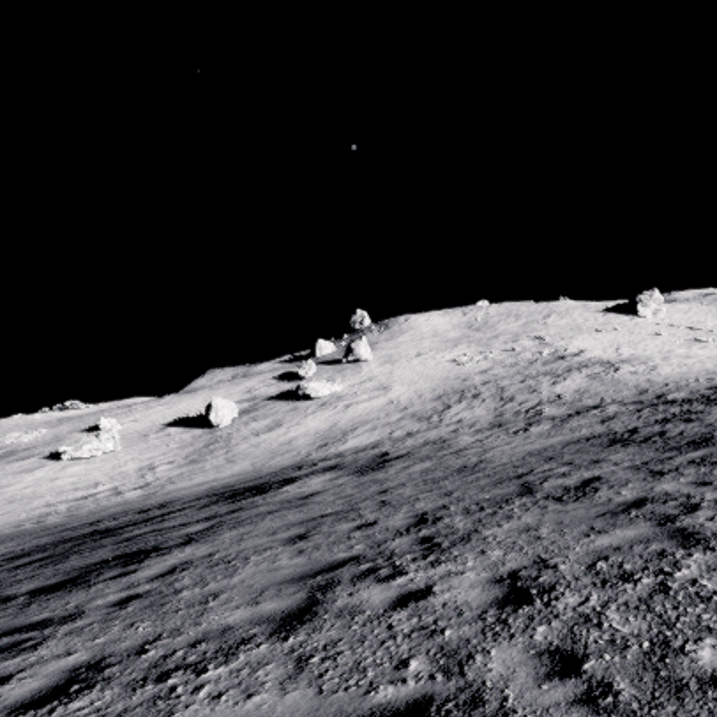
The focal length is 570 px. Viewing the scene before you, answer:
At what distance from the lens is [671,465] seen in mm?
9950

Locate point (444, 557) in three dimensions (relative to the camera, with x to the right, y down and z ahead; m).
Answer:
(1.03, 2.44, 6.58)

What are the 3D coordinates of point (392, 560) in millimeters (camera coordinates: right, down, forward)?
(428, 2572, 6813)

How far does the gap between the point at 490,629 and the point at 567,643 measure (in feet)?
2.13

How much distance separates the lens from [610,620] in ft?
13.3

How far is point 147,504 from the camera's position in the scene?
2236cm

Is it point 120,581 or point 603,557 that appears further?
point 120,581

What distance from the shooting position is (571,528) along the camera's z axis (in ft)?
22.6

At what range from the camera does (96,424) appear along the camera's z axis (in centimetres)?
4693

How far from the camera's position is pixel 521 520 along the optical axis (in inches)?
308

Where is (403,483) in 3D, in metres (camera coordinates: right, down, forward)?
(1.13, 3.24, 14.02)

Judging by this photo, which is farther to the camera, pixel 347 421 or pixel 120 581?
pixel 347 421

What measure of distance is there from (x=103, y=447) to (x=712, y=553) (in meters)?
37.2

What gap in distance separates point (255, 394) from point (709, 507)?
144ft

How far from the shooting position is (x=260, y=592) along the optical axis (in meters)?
6.40

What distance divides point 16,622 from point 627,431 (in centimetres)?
1507

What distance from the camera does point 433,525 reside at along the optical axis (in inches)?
334

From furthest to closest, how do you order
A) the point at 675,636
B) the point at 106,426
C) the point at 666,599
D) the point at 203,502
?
the point at 106,426, the point at 203,502, the point at 666,599, the point at 675,636

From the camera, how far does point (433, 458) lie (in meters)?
18.4

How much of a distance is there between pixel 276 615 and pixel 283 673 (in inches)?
56.7

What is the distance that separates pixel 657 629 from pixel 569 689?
104 centimetres

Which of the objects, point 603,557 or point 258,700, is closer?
point 258,700

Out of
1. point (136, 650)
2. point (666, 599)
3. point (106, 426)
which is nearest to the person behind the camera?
point (666, 599)
